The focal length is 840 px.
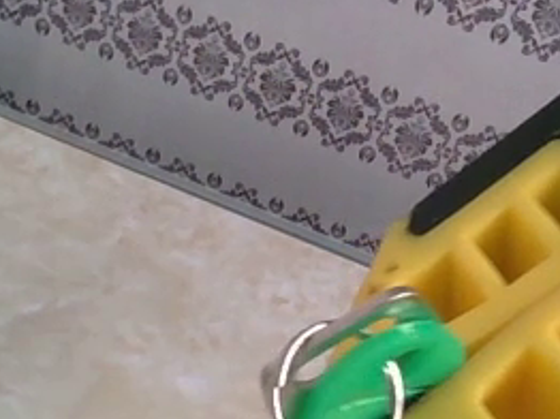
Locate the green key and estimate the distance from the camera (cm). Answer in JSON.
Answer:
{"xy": [370, 381], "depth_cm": 10.4}

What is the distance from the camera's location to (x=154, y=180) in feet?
2.197

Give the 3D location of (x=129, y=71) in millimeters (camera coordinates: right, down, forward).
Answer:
(-128, -117, 731)

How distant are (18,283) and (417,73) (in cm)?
33.5

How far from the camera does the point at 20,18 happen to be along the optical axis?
737 mm

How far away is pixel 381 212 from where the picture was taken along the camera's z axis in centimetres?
72.2

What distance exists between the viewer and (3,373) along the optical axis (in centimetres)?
46.6

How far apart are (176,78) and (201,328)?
0.264 metres

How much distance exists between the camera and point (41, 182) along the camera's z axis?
0.623 metres

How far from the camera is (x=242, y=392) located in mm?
502

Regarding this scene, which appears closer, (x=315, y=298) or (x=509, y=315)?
(x=509, y=315)

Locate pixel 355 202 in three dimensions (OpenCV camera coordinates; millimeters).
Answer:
(66, -6, 724)

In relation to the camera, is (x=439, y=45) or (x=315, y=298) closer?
(x=315, y=298)

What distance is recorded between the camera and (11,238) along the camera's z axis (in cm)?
56.3

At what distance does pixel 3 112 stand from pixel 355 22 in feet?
1.010

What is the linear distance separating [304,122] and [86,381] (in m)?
0.313

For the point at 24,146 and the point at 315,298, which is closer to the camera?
the point at 315,298

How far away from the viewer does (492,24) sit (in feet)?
2.042
